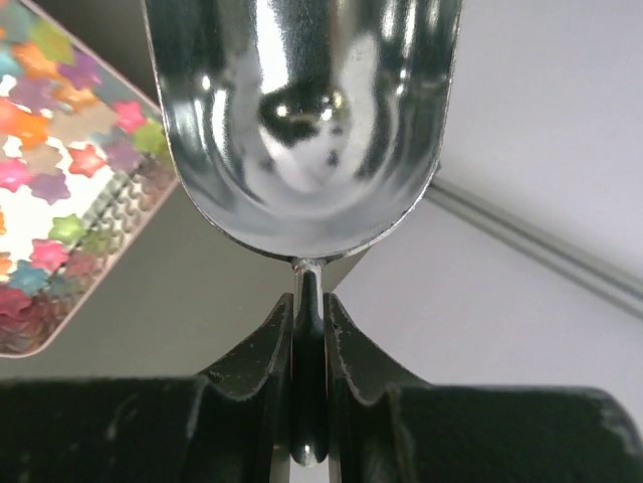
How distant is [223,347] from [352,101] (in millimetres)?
398

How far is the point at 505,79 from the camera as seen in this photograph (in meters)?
0.355

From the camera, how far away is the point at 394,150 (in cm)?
11.5

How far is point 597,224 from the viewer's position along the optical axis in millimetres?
425

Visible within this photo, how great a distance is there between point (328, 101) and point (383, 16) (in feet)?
0.080

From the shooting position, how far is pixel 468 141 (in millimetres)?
478

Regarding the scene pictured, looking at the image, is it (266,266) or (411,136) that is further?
(266,266)

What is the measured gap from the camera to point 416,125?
11.2cm

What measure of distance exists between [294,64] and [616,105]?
12.12 inches

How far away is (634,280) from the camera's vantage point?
45.1 cm

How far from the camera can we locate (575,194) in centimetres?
41.3

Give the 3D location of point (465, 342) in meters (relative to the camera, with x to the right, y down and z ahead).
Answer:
(0.187, 0.126, 0.508)

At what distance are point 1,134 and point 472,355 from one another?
50.6 cm

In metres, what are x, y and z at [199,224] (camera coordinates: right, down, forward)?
(-0.104, -0.017, 0.336)

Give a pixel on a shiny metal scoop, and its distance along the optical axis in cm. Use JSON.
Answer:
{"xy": [302, 121], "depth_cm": 10.9}

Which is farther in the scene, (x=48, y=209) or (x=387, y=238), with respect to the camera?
(x=387, y=238)

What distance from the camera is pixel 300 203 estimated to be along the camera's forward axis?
0.116m

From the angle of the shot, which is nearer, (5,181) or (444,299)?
(5,181)
